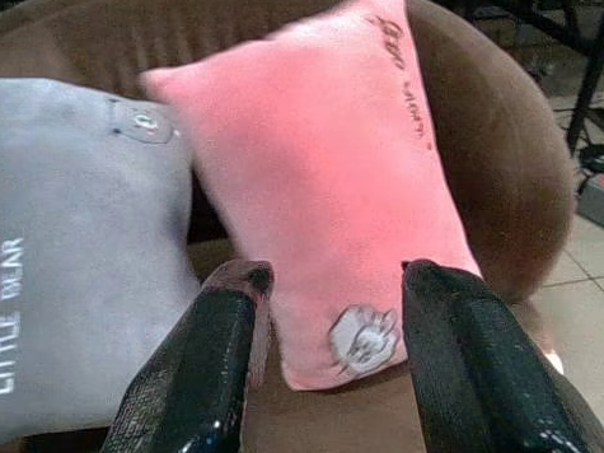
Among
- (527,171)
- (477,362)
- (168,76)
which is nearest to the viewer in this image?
(477,362)

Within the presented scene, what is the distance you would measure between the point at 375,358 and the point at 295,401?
0.420 feet

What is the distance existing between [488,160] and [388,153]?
0.797ft

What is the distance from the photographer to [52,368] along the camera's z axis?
0.458 metres

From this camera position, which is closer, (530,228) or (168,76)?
(168,76)

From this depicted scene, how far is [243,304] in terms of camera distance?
0.077 m

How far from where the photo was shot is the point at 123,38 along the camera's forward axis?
0.713 m

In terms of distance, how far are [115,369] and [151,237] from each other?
140mm

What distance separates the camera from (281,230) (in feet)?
1.486

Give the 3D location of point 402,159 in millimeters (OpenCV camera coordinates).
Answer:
(93, -61, 482)

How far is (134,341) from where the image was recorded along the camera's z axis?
0.487 metres

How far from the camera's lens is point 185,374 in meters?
0.065

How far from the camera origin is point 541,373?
0.064 m

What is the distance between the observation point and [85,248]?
507 millimetres

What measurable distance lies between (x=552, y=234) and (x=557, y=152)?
10.1 cm

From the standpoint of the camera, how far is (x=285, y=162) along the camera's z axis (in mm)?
441

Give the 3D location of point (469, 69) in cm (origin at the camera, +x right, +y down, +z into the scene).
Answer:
(22.0, -20.5, 68.3)

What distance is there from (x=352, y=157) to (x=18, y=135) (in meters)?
0.362

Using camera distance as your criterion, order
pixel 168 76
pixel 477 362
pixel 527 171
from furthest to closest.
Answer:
1. pixel 527 171
2. pixel 168 76
3. pixel 477 362

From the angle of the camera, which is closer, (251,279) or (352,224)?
(251,279)

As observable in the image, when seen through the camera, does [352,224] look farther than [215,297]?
Yes

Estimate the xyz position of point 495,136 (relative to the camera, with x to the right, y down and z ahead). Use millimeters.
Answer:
(242, -112, 652)

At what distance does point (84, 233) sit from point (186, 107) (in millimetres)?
176
